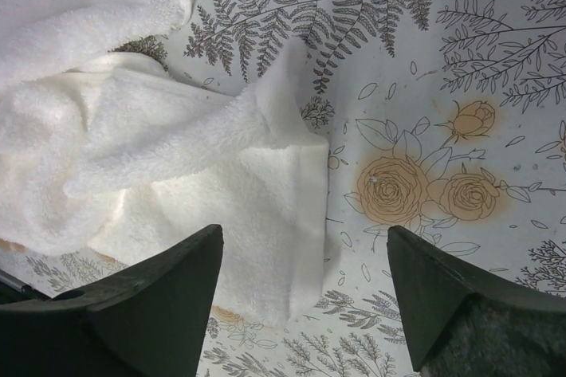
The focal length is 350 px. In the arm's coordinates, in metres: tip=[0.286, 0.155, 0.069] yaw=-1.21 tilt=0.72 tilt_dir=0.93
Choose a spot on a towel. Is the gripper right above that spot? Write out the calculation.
Towel: pixel (118, 157)
Where the gripper would land: (354, 188)
Offset right in the picture ~ -0.140 m
Offset up in the picture ~ 0.017 m
Picture right, in the arm's axes = (cos(yaw), sin(yaw)) = (cos(-1.21), sin(-1.21)) = (0.353, -0.936)
Picture up, in the arm's axes = (-sin(yaw), cos(yaw)) = (0.936, 0.353)
Move = offset right * picture right + offset up * picture up = -0.140 * (0.353, -0.936) + 0.017 * (0.936, 0.353) = (-0.034, 0.137) m
Goal = tip + move = (0.286, 0.155) + (-0.034, 0.137) = (0.252, 0.292) m
Distance to move = sqrt((-0.034)**2 + 0.137**2) = 0.141 m
Lined up (within 0.02 m)? 0.141 >= 0.02, so no
